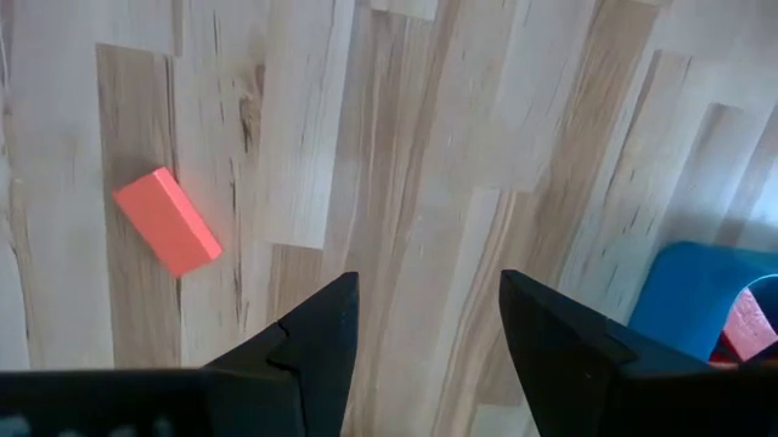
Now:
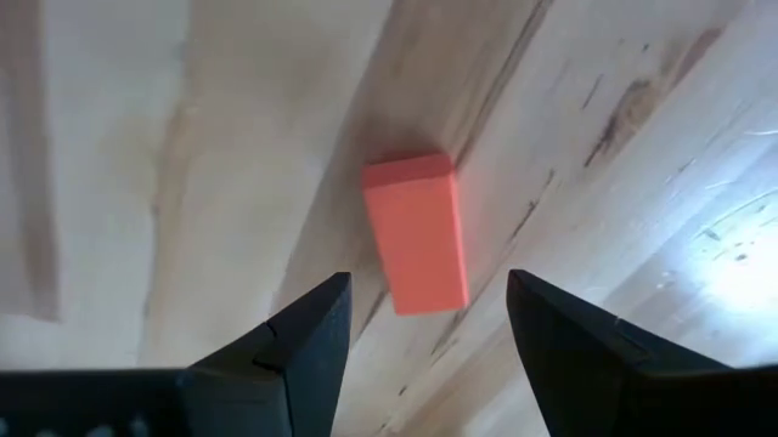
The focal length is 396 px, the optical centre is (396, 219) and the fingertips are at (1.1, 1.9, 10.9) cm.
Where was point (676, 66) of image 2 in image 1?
[255, 87]
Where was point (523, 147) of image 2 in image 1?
[205, 151]
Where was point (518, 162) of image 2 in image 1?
[207, 160]
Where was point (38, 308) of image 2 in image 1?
out of view
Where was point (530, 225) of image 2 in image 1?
[239, 198]
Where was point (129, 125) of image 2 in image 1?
out of view
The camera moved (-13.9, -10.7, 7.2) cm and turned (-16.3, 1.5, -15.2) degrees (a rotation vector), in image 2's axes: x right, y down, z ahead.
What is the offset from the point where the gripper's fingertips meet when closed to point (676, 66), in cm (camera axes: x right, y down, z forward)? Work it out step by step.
Match in image 1: (255, 87)
Lens distortion: small
Corrected for the turn = (255, 87) rotated by (16.3, -1.5, 15.2) degrees = (282, -99)
Parallax in x = 282 − 676 = -394 px
Pixels from centre = 282 − 396 = -114 px
Depth = (focal length × move right − pixels from centre × move ahead) ÷ parallax = (396 × (-13.9) − (-114) × 7.2) ÷ (-394) = (-5504.4 − (-820.8)) ÷ (-394) = -4683.6 ÷ (-394) = 11.9 cm
Right of the camera = (x − centre x) × depth ÷ focal length = (676 − 396) × 11.9 ÷ 396 = 8.4 cm
Down from the camera = (y − centre y) × depth ÷ focal length = (66 − 219) × 11.9 ÷ 396 = -4.6 cm
From the fingertips = (right, down, depth) − fingertips = (8.4, -4.6, 11.9) − (1.1, 1.9, 10.9) = (7.3, -6.5, 1.0) cm
Between the fingers? no
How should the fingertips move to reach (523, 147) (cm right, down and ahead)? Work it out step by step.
Match in image 1: (205, 151)
Lens distortion: small
Corrected for the turn = (205, 151) rotated by (16.3, -1.5, 15.2) degrees = (213, -33)
Parallax in x = 213 − 523 = -310 px
Pixels from centre = 213 − 396 = -183 px
Depth = (focal length × move right − pixels from centre × move ahead) ÷ parallax = (396 × (-13.9) − (-183) × 7.2) ÷ (-310) = (-5504.4 − (-1317.6)) ÷ (-310) = -4186.8 ÷ (-310) = 13.5 cm
Right of the camera = (x − centre x) × depth ÷ focal length = (523 − 396) × 13.5 ÷ 396 = 4.3 cm
Down from the camera = (y − centre y) × depth ÷ focal length = (147 − 219) × 13.5 ÷ 396 = -2.5 cm
From the fingertips = (right, down, depth) − fingertips = (4.3, -2.5, 13.5) − (1.1, 1.9, 10.9) = (3.2, -4.4, 2.6) cm
Between the fingers? no
